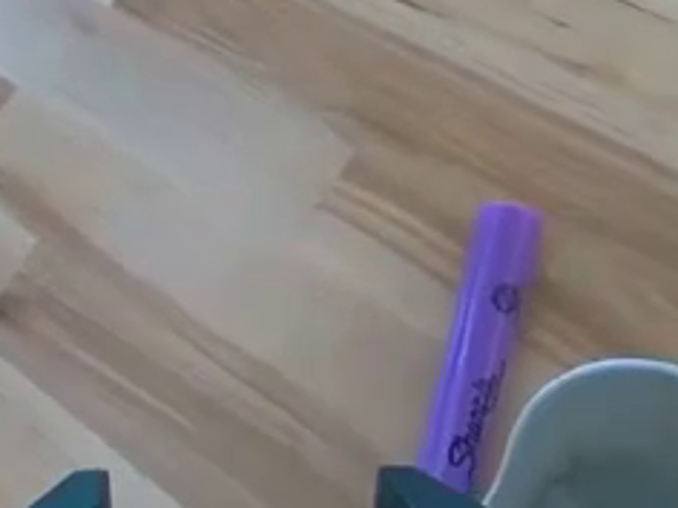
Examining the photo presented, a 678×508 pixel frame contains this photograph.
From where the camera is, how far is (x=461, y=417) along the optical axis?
266mm

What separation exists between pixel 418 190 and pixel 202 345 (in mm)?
84

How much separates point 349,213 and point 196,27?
0.095 meters

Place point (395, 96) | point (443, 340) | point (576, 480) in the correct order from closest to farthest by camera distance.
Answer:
1. point (576, 480)
2. point (443, 340)
3. point (395, 96)

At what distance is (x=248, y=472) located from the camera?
292 millimetres

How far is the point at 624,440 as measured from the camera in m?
0.251

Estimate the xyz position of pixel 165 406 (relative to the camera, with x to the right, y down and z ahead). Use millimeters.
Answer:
(-58, 51, 305)

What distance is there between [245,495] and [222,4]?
17.4 centimetres

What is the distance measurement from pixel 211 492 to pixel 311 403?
0.043 metres

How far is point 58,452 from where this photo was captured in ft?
1.019

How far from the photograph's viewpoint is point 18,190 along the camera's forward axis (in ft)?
1.133

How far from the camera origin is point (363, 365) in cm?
29.2

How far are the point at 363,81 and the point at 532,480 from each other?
0.141 meters

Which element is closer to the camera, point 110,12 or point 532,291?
point 532,291

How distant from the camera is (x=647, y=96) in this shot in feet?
0.964

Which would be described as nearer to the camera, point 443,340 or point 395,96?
point 443,340

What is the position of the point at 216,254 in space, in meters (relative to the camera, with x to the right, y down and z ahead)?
(-0.042, 0.000, 0.316)

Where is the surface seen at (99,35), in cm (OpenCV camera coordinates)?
(-9.2, -8.3, 35.5)

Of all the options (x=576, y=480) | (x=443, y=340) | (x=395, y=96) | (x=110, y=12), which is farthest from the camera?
(x=110, y=12)

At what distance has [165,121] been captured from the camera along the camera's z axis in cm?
33.6

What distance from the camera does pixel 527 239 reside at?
277mm

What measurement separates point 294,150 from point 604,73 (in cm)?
9.5

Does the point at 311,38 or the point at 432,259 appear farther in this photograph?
the point at 311,38
